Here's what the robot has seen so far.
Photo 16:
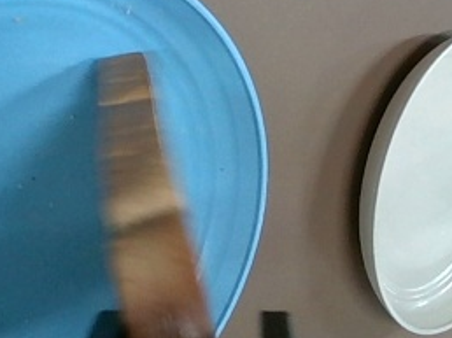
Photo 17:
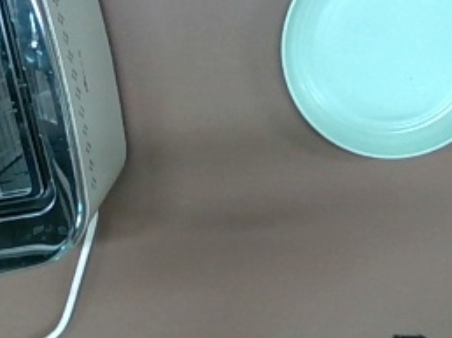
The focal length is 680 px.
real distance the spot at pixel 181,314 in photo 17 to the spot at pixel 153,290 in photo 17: 0.037 m
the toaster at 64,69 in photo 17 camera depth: 0.446 m
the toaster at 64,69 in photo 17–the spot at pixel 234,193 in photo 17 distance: 0.248 m
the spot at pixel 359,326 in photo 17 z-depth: 0.685 m
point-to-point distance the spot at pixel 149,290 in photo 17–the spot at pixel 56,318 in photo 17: 0.097 m
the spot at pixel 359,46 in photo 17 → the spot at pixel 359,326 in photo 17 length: 0.278 m
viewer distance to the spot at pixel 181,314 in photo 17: 0.686 m
